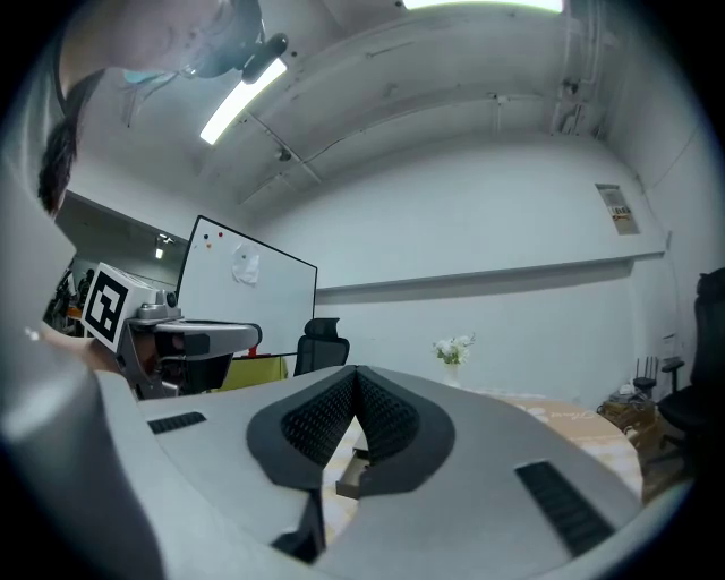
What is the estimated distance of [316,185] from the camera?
2.334 metres

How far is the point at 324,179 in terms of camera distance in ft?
7.452

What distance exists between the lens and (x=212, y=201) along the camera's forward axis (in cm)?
223.3

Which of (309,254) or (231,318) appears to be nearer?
(231,318)

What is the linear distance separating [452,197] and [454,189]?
9.7 cm

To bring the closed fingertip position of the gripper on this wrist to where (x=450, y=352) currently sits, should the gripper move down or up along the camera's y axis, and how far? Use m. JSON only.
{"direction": "down", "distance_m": 0.203}

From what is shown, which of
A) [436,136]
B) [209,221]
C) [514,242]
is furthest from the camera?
[436,136]

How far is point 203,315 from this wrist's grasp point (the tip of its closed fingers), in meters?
1.225

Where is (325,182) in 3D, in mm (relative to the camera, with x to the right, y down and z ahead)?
(-493, -1479, 2240)

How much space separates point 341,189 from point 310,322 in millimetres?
1697

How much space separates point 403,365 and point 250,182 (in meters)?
3.475

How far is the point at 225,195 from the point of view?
2429mm

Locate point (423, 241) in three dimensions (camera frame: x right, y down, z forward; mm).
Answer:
(547, -372, 1400)

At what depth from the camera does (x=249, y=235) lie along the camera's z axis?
2.924m

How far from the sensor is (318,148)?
1.807 meters

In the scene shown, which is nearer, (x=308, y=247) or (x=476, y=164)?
(x=476, y=164)

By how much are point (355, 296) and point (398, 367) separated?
80.5 cm

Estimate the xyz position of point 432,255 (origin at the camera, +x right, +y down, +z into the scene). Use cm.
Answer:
(59.8, -24.3, 133.7)

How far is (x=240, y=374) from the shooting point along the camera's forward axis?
142.6 centimetres

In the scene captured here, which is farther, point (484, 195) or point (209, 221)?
point (484, 195)

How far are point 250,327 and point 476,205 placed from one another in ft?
5.629

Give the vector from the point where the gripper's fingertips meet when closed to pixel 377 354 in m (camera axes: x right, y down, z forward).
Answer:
(0.173, 0.586, 1.398)

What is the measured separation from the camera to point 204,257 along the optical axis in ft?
2.838

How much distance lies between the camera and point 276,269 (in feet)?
4.495

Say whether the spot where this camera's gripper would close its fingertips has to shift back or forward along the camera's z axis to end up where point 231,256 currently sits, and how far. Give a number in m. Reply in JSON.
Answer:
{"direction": "forward", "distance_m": 0.923}

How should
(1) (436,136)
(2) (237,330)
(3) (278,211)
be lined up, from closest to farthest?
1. (2) (237,330)
2. (1) (436,136)
3. (3) (278,211)

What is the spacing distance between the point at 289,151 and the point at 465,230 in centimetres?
208.7
